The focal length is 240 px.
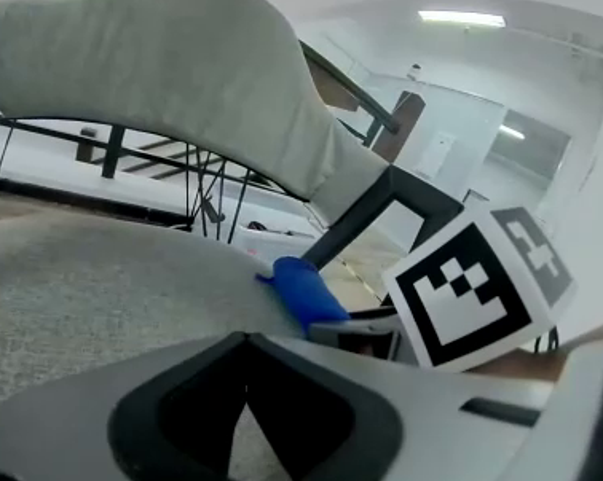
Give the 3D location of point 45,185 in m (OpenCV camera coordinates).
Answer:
(-0.944, -0.195, 0.568)

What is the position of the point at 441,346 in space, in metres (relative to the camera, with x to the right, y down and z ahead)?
(0.069, 0.051, 0.111)

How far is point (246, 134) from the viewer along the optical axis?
12.93 inches

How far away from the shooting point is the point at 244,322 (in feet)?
0.68

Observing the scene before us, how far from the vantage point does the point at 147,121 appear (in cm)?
25.3

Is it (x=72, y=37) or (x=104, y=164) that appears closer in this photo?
(x=72, y=37)

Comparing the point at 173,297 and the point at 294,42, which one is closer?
the point at 173,297

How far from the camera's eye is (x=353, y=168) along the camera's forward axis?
32.2 cm

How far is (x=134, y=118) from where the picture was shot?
0.24 meters

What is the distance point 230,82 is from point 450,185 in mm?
3616

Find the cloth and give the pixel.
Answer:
[297, 285]

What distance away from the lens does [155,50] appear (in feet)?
0.68

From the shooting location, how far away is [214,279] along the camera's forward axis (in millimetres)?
236

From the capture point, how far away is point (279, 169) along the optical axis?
1.156 ft

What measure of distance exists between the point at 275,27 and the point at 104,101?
26.8cm

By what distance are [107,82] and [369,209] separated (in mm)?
362

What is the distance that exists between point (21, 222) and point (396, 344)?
328 mm

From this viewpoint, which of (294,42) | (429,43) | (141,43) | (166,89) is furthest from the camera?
(429,43)
